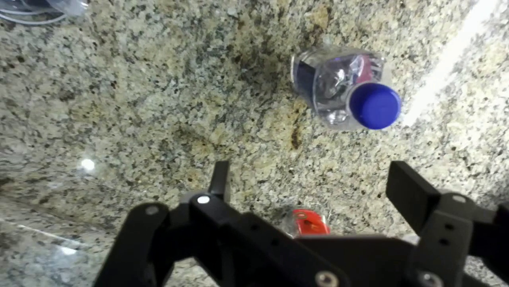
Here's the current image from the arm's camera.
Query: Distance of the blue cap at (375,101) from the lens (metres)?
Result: 0.190 metres
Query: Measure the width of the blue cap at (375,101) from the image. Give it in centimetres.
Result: 3.3 centimetres
